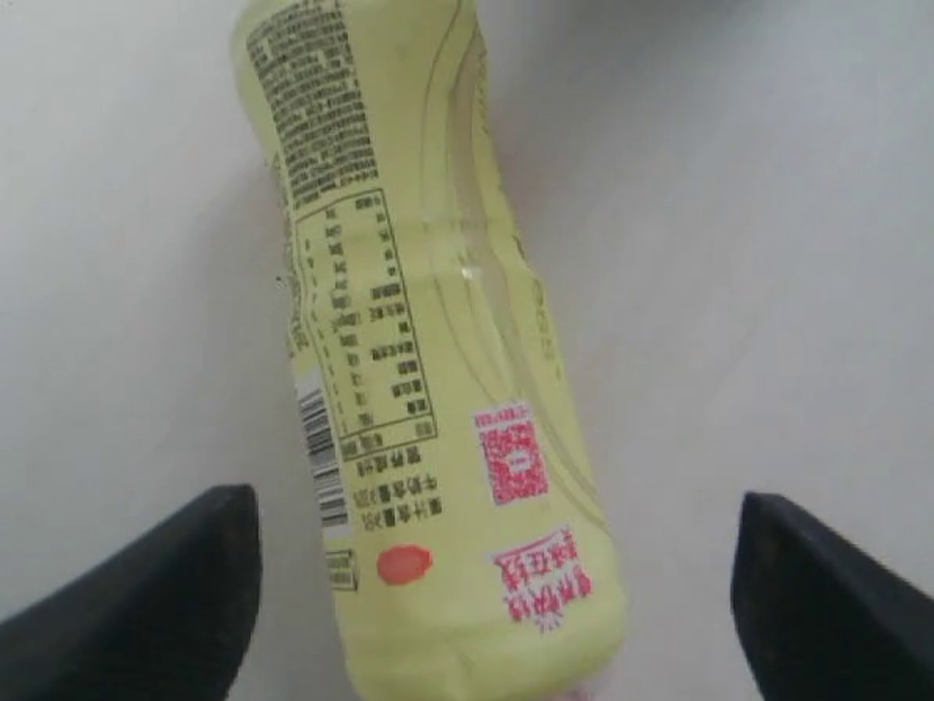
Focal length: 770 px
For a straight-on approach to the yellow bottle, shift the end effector 16mm to the left and 10mm up.
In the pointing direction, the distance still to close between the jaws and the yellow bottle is 35mm.
